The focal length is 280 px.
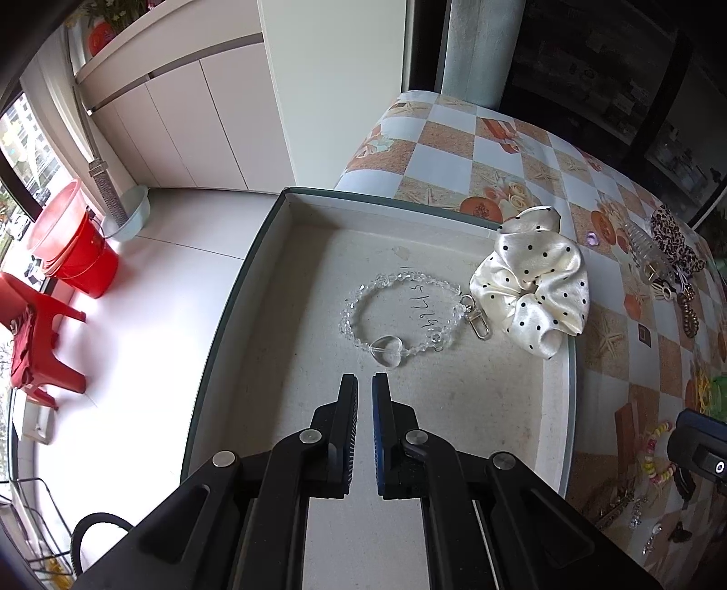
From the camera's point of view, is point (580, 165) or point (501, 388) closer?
point (501, 388)

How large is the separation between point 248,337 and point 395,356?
94mm

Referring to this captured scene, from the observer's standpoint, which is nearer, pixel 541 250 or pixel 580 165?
pixel 541 250

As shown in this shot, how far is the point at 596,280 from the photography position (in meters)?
0.203

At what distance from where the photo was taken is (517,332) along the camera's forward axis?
139 mm

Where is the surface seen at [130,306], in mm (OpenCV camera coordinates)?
(-936, -17, 818)

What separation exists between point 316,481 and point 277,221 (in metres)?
0.167

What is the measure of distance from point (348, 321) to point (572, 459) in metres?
0.195

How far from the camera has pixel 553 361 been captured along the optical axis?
15.9 centimetres

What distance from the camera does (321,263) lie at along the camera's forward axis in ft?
0.645

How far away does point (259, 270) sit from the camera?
0.567 feet

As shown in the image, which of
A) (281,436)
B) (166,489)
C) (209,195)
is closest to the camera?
(281,436)

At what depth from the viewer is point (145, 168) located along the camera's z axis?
87.0 cm

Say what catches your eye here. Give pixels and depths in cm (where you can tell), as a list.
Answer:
- clear bead bracelet (400, 318)
- red bucket (73, 250)
- cream polka-dot scrunchie (532, 290): 13.3 cm
- dark-rimmed box (236, 290): 15.3 cm

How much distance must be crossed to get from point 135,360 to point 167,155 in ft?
2.625

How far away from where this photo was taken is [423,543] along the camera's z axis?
12.3cm

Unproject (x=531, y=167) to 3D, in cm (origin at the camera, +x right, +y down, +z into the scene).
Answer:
(20.0, -17.4, 26.7)

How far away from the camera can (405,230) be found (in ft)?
0.658
